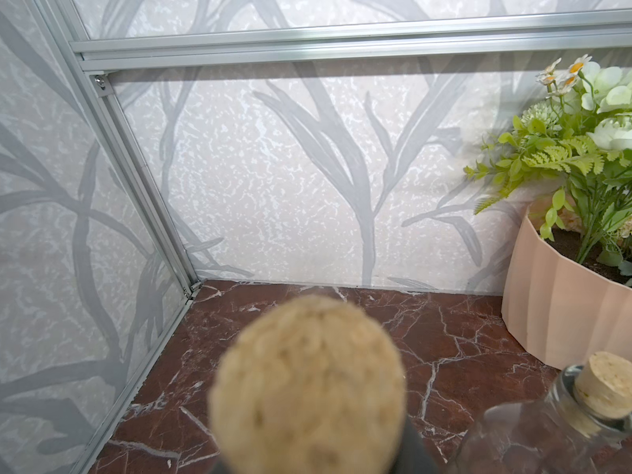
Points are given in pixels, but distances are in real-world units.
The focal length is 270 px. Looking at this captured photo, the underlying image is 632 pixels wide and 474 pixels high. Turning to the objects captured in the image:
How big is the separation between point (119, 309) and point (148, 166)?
0.749 feet

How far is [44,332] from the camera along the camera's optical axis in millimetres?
355

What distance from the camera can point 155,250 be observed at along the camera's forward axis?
0.527 metres

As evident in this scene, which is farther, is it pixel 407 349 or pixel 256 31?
pixel 407 349

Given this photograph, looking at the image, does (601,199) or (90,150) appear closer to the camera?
(601,199)

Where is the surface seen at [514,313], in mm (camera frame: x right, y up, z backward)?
(307, -110, -397)

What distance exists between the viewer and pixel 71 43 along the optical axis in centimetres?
34.6

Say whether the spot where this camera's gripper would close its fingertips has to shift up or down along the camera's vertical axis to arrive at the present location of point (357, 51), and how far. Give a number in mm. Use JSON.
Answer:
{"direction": "up", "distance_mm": 248}

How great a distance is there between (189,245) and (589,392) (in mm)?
588

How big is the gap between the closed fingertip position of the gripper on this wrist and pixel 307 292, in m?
0.438

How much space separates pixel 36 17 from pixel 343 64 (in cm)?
37.1

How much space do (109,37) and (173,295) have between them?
42.3cm

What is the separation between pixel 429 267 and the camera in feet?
1.665

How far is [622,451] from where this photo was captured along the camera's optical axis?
302 millimetres

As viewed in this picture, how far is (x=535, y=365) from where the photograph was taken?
384 millimetres

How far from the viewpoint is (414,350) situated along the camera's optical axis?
0.420 m

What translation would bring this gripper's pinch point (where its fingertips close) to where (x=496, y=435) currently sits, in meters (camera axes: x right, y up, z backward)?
(0.117, -0.074, -0.078)

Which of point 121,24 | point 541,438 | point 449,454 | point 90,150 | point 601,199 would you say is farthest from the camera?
point 90,150

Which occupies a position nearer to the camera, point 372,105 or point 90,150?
point 372,105

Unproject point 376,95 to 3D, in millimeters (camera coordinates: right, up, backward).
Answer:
(84, 181, -360)

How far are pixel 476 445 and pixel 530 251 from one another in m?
0.261

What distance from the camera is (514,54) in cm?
31.0

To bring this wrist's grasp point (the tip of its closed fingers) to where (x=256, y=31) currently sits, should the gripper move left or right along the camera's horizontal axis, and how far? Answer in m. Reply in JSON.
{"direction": "left", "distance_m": 0.072}

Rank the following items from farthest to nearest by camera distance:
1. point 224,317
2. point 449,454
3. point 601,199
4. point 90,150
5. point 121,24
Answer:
point 224,317 > point 90,150 > point 121,24 > point 449,454 > point 601,199

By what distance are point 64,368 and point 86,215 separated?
7.85 inches

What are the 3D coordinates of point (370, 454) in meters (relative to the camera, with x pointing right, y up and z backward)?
(0.013, -0.049, -0.063)

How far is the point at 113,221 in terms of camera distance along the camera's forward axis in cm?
44.1
